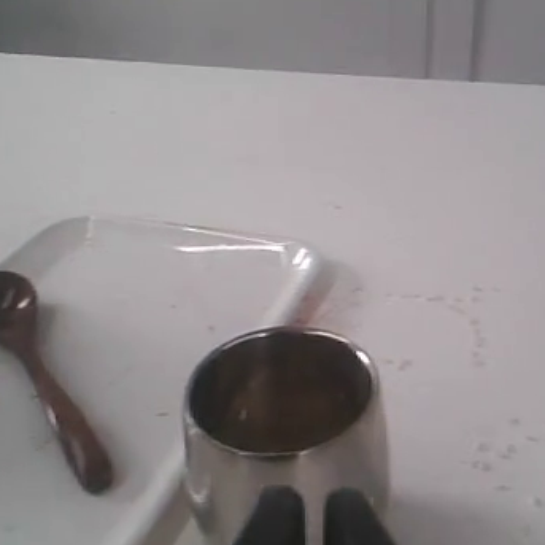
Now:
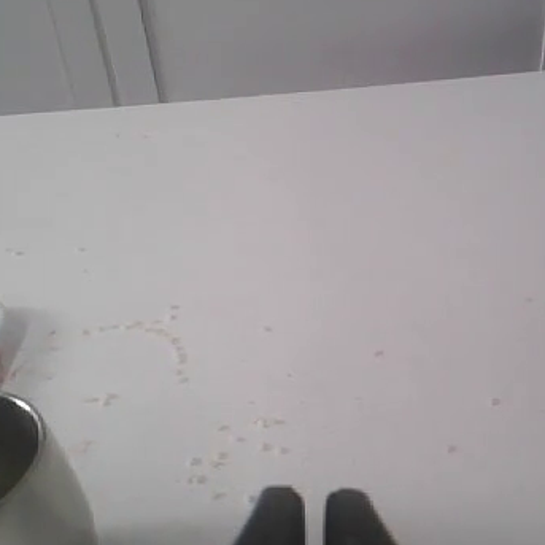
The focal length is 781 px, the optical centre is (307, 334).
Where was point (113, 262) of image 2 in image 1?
[422, 233]
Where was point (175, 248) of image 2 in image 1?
[485, 231]
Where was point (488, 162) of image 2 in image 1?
out of view
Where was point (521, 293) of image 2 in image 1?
out of view
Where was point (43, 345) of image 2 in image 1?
[348, 299]
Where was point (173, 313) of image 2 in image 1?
[476, 296]
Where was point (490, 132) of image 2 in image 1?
out of view
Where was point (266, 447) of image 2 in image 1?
out of view
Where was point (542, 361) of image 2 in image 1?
out of view
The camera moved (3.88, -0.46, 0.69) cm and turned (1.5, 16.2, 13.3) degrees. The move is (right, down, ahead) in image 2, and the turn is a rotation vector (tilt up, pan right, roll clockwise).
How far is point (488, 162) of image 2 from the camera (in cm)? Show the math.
Same point in image 1: out of view, so can't triangulate
Estimated depth: about 57.4 cm
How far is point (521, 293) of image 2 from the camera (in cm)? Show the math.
Same point in image 1: out of view, so can't triangulate
Estimated depth: about 44.4 cm
